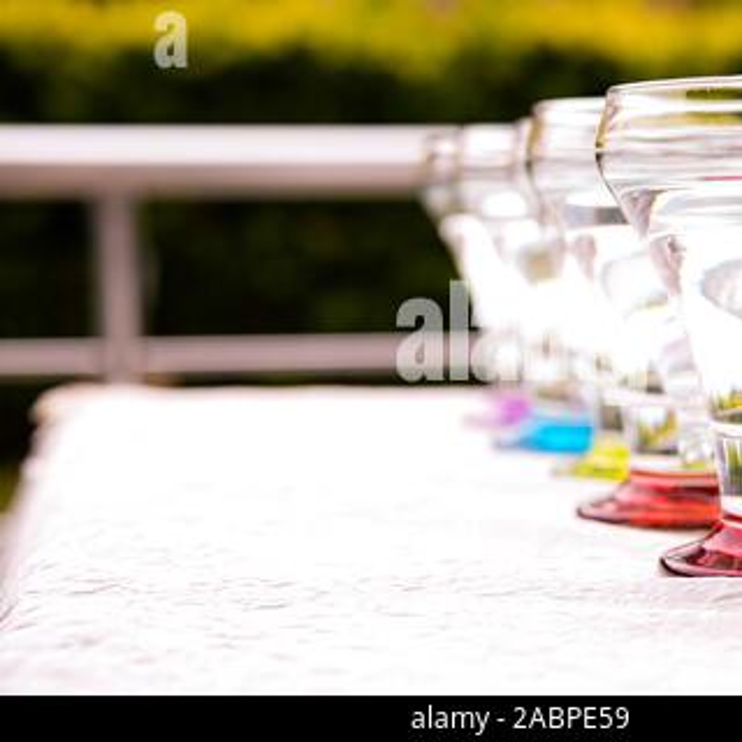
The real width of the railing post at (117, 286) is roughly four centimetres.
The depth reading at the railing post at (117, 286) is two hundred forty-eight centimetres.
